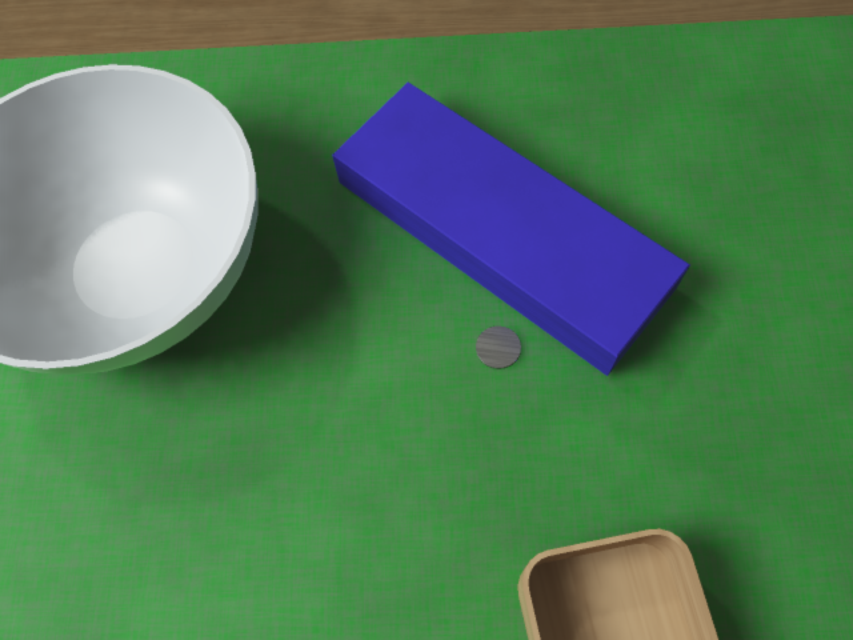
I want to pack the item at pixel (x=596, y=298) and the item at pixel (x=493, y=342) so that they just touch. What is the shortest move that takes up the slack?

about 1.0 centimeters

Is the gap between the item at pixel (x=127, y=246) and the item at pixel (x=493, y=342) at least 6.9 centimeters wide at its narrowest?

yes

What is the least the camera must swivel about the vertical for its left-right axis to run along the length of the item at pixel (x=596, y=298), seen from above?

about 40°

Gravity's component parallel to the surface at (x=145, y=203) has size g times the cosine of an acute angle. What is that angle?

about 77°

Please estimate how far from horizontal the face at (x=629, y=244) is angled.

about 0°

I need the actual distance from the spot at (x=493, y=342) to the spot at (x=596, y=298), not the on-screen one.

about 5.5 centimeters

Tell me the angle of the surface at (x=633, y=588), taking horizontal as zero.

about 0°

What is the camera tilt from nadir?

about 23°

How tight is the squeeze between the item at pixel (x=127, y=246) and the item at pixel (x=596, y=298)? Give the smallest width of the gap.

about 4.6 centimeters

